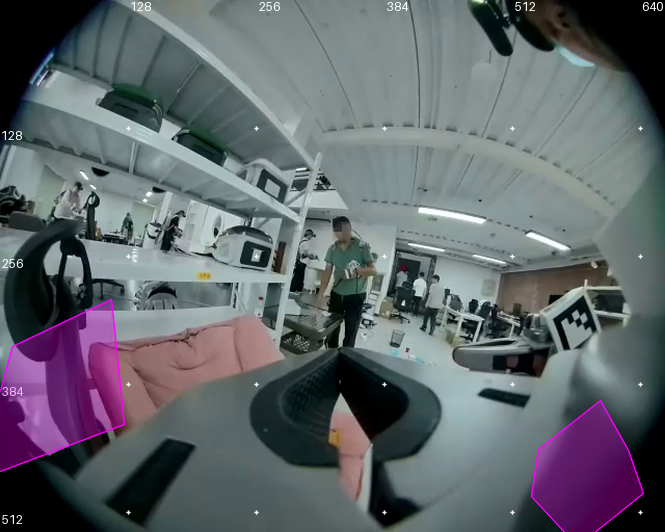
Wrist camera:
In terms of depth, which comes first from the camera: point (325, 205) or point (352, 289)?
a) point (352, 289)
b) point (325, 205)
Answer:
a
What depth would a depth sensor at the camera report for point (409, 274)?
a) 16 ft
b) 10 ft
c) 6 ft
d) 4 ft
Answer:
a
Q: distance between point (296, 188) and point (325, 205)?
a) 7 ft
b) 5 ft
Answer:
b
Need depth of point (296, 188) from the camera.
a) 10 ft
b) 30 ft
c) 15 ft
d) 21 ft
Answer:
c
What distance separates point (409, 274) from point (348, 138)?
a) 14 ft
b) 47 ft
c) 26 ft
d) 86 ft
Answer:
a
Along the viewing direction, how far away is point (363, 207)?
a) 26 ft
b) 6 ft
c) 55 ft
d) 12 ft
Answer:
d
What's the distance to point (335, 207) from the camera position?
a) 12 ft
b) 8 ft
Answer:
a
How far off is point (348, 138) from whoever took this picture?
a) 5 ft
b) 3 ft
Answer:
a
